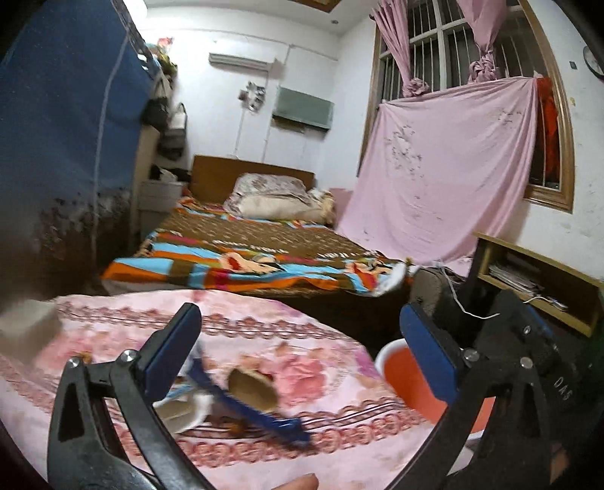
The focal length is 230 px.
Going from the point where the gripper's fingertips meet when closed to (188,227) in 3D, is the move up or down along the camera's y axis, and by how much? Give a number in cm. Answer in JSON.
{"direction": "up", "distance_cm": 11.3}

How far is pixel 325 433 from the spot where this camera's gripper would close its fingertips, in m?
0.135

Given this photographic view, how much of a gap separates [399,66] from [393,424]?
211.0 centimetres

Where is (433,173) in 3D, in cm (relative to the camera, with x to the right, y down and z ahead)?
(80.7, -40.0, 117.9)

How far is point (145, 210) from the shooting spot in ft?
5.768

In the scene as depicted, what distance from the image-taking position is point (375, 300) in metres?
0.817

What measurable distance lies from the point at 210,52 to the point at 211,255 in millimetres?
2403

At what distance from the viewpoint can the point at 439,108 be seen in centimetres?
109.4

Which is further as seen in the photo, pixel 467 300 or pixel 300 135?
pixel 300 135

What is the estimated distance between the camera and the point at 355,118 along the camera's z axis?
6.601 feet

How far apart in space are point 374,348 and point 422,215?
82.0cm

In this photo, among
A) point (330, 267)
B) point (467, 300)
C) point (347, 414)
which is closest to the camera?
point (347, 414)

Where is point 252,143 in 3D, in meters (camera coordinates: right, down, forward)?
(-0.502, -1.081, 2.385)

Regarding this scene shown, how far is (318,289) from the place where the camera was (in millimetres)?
738

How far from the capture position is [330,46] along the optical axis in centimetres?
229.9

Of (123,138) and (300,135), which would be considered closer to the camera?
(123,138)

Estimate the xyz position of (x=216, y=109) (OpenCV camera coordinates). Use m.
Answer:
(-0.889, -1.434, 2.148)

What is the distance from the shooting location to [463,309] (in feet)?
2.036

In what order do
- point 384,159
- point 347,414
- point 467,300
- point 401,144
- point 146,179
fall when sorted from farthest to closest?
point 146,179 → point 384,159 → point 401,144 → point 467,300 → point 347,414

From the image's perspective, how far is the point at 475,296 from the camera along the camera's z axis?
24.17 inches

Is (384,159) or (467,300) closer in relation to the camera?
(467,300)

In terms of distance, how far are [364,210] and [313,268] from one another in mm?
972

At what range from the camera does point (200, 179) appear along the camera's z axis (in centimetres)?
221.3

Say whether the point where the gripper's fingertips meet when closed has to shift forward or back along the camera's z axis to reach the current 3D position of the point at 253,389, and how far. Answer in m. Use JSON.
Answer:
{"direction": "forward", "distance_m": 0.035}

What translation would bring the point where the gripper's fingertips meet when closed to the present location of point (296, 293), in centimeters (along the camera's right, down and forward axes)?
(-0.6, 13.0, 57.6)

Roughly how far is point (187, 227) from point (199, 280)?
2.531ft

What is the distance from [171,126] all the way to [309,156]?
1625mm
